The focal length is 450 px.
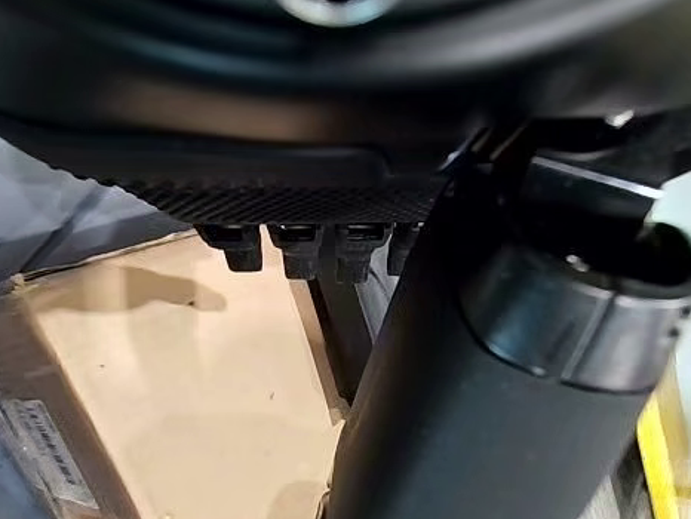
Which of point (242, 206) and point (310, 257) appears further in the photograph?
point (310, 257)

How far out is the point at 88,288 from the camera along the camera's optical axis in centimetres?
21.9

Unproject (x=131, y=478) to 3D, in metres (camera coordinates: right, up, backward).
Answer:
(-0.109, -0.111, -0.216)

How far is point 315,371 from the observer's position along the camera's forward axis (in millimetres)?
309

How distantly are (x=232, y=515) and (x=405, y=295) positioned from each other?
0.820ft

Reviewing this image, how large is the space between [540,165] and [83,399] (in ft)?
0.748

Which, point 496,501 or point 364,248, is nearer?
point 496,501

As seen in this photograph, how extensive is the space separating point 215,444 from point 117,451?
5.5cm

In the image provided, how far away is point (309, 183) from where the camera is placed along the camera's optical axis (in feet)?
0.209

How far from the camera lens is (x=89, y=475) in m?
0.226

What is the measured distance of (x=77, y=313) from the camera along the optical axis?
0.701 ft

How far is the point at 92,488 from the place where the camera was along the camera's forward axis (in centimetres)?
23.0

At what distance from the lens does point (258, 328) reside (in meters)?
0.285

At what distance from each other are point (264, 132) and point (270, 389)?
252mm

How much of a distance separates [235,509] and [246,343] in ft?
0.326

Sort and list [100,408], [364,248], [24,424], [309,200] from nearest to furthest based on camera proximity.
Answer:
[309,200] < [364,248] < [100,408] < [24,424]

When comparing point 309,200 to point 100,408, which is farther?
point 100,408

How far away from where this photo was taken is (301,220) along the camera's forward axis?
9.0 centimetres

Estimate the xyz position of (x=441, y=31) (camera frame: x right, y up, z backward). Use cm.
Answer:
(0.9, 2.0, -4.4)

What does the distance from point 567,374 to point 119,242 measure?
25.4 centimetres

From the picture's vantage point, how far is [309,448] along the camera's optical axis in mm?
295

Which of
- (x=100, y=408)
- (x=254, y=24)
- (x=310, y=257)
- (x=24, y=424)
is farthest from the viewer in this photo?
(x=24, y=424)

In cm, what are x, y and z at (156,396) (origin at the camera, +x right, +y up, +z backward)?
(-10.1, -7.4, -23.2)
